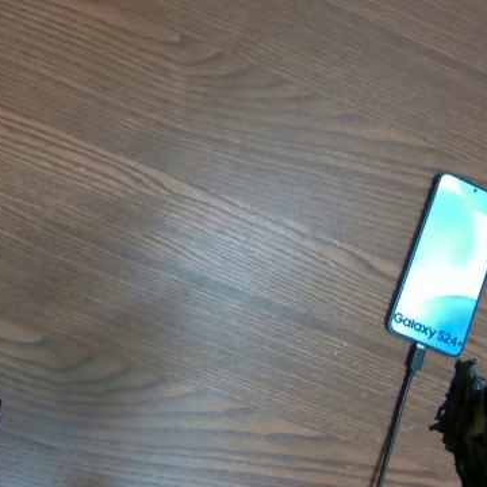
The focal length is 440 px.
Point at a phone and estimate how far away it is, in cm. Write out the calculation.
Pixel: (443, 282)
Endpoints: (422, 343), (475, 185)
Apparent size = sqrt((475 - 422)^2 + (343 - 185)^2) = 167 px
Actual size ≈ 15.5 cm
Distance = focal length * actual size / apparent size = 440 * 15.5 / 167 = 40.8 cm
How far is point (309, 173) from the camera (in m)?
0.395
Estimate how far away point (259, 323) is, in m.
0.379
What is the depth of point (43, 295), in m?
0.356
